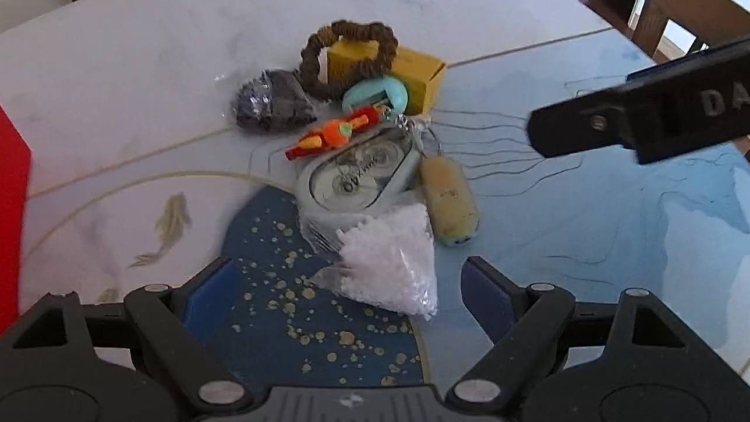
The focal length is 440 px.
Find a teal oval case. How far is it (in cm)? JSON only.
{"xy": [375, 95], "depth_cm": 25.0}
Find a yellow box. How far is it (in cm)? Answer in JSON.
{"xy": [416, 77], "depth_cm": 25.7}
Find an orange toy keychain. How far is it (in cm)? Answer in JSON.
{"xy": [335, 136], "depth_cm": 23.3}
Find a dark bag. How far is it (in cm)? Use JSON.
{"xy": [273, 101], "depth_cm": 26.1}
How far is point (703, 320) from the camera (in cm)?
17.5
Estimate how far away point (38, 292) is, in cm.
19.7
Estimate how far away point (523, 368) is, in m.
0.064
